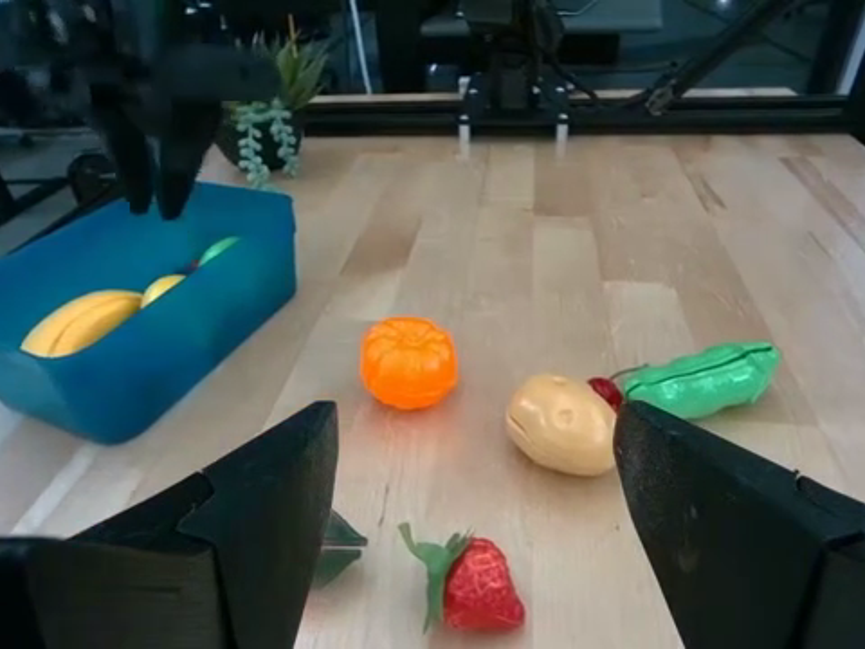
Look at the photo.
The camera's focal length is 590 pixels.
Operator: If the banana seen at (x=96, y=312) stays put and the small red strawberry seen at (x=604, y=386) is nudged so they separate, which way is the small red strawberry seen at (x=604, y=386) nudged, left or right, as the camera sees it?
Robot: right
Operator: If a tool sits on the right side of the green pea pod seen at (x=716, y=379) in the camera's view and pushes it sideways, will the green pea pod seen at (x=716, y=379) move away from the gripper?
Robot: no
Operator: If the aim is to nudge the small red strawberry seen at (x=604, y=386) so it ends up nearer the banana seen at (x=96, y=312), should the gripper contact the small red strawberry seen at (x=604, y=386) on its left or right side from the camera's perspective?
Robot: right
